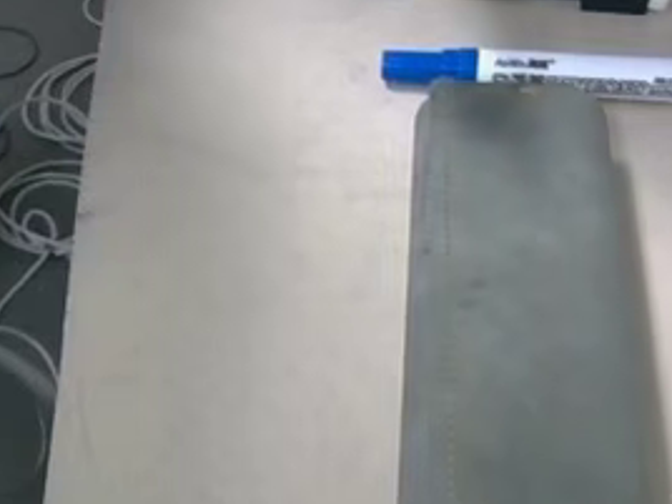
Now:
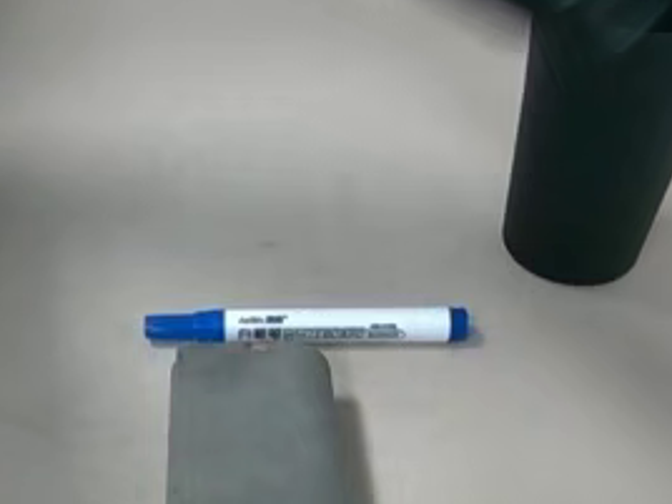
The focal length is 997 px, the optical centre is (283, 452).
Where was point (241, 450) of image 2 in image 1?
[504, 210]
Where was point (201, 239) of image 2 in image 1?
out of view
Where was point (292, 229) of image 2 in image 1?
out of view
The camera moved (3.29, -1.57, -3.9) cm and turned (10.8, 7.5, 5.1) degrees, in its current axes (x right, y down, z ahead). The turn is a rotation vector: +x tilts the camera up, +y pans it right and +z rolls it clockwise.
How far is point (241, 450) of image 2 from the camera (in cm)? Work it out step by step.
In image 1: (504, 210)
Lens distortion: small
Without the rotation = (504, 210) rotated by (-10.8, -7.5, -5.1) degrees = (353, 393)
Parallax in x = 353 - 241 = 112 px
Pixels from centre = 353 - 283 = 70 px
Depth = (focal length * move right - pixels from centre * move ahead) / parallax = (997 * 3.29 - 70 * (-3.9)) / 112 = (3280.13 - (-273)) / 112 = 3553.13 / 112 = 31.7 cm
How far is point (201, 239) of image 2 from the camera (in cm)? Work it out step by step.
In image 1: out of view, so can't triangulate
Estimated depth ≈ 42.1 cm
